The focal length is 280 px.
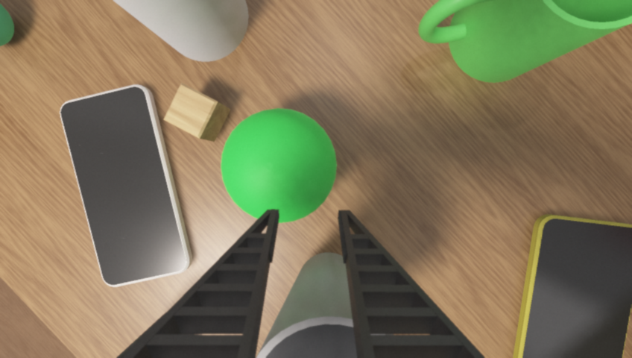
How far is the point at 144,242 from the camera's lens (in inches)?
8.49

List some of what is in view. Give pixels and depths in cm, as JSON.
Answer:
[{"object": "cup", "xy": [314, 308], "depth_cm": 11.6}, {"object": "ball", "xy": [279, 164], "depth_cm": 14.4}, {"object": "cube", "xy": [197, 113], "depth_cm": 18.9}, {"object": "phone", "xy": [127, 185], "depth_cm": 21.4}, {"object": "mug", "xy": [519, 31], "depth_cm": 14.9}]

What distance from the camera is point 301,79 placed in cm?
21.4

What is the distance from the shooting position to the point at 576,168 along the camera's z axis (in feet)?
0.692

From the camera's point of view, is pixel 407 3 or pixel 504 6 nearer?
pixel 504 6

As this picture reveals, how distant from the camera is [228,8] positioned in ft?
0.583

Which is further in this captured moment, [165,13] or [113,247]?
[113,247]

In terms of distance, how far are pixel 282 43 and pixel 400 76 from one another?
0.094m

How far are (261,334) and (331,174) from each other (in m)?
0.152

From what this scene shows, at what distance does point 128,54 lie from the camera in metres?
0.218

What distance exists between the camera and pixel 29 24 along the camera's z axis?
0.718ft

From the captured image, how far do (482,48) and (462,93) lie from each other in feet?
0.124

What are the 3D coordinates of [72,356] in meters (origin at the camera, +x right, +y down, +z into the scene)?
(-0.865, 0.629, 0.982)

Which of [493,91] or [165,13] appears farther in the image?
[493,91]

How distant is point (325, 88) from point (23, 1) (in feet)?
0.815

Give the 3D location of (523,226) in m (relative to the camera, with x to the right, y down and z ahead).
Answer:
(0.161, 0.037, 0.214)

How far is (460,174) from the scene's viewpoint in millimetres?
214

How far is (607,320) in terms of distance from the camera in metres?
0.207
